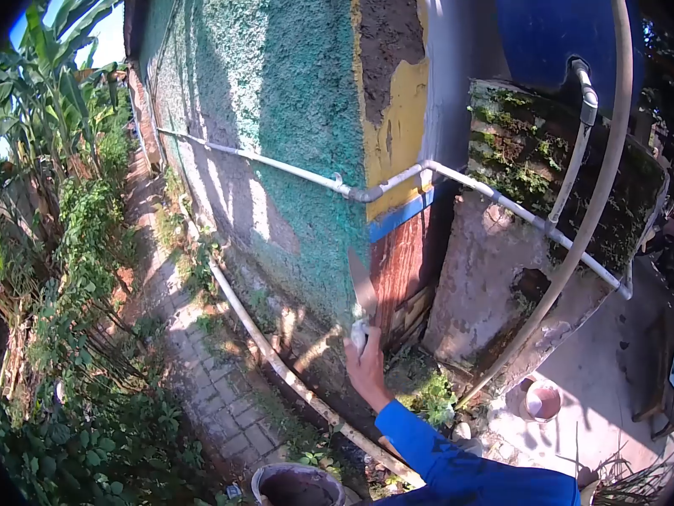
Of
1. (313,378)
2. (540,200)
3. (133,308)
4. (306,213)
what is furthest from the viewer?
(133,308)

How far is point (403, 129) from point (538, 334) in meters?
0.805

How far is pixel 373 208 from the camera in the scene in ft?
2.136

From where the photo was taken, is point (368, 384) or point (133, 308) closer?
point (368, 384)

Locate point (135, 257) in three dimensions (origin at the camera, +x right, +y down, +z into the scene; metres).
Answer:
(-2.542, 0.052, 2.551)

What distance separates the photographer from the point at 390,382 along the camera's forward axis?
42.55 inches

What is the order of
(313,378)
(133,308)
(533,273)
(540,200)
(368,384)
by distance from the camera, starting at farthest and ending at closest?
(133,308)
(313,378)
(533,273)
(540,200)
(368,384)

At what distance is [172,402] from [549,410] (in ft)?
7.380

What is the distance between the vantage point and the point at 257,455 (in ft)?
3.555

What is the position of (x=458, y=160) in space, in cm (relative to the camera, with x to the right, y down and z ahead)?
(47.1, -36.3, 88.9)

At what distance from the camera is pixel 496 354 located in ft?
2.899

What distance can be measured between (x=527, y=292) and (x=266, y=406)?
148.2 cm

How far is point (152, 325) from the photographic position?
181.4 centimetres

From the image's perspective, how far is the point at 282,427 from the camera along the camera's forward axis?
1223 mm

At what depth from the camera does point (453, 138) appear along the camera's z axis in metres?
0.816

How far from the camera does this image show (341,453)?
113.5 centimetres

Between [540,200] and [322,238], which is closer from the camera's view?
[540,200]

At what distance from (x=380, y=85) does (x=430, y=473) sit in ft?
2.525

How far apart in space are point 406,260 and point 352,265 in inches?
20.10

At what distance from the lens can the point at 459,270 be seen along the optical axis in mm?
848

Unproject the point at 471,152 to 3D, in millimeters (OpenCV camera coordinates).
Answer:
(360, -269, 593)

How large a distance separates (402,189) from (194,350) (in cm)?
186.0

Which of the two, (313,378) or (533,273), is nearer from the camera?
(533,273)
